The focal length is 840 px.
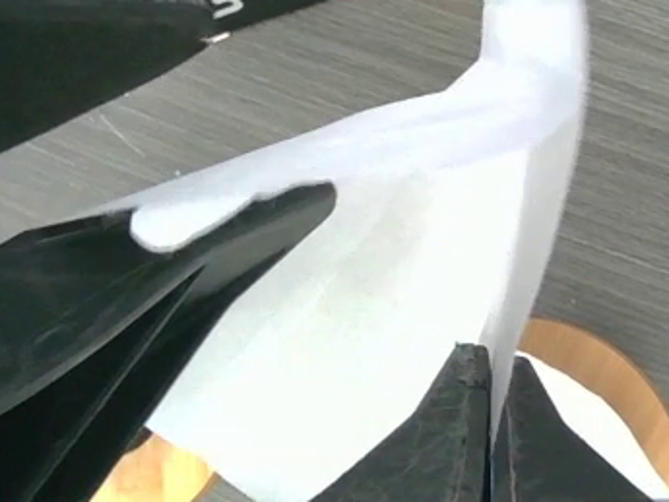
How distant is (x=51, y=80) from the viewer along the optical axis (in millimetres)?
160

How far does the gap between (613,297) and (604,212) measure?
0.040 meters

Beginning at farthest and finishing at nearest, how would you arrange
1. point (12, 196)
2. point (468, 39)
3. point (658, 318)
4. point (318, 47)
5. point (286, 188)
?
1. point (12, 196)
2. point (318, 47)
3. point (468, 39)
4. point (658, 318)
5. point (286, 188)

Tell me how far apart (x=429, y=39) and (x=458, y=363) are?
0.311m

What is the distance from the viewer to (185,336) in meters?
0.151

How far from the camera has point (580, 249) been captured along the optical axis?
383 millimetres

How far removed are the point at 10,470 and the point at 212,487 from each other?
0.243m

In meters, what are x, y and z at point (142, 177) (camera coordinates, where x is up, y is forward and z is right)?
(0.040, 0.489, -0.101)

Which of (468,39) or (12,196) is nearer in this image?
(468,39)

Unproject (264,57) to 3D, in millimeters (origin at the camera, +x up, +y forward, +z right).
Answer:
(102, 459, -34)

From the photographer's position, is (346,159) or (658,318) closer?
(346,159)

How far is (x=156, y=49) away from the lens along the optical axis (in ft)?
0.553

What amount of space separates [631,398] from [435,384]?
179 millimetres

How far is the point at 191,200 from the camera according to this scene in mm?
135

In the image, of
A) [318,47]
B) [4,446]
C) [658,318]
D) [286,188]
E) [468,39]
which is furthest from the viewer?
[318,47]

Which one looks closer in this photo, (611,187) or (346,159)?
(346,159)

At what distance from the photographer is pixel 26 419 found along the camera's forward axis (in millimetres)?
130

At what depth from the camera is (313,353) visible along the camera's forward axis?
0.611ft

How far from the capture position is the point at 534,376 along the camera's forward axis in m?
0.126

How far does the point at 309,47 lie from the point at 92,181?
148 mm

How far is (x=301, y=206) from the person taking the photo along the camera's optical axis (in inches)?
5.99

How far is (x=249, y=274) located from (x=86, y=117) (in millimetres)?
382

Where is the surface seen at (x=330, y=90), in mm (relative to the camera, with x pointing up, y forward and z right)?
(82, 442, 0)
